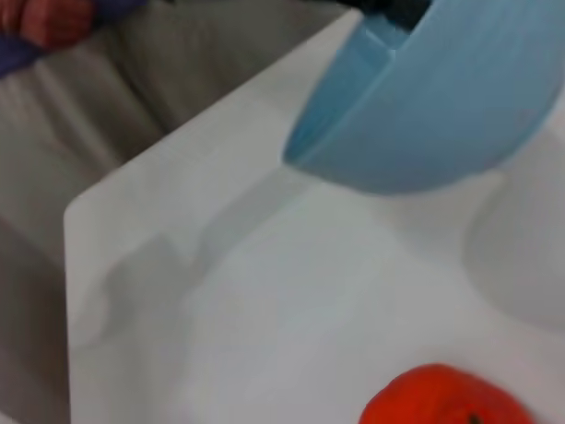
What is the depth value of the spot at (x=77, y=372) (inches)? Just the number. 18.0
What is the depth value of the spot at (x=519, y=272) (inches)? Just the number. 12.5
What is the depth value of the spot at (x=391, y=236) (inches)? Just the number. 15.3
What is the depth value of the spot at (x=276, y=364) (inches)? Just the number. 14.0
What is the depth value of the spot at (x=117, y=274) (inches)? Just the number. 21.0
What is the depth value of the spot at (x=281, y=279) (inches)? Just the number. 16.2
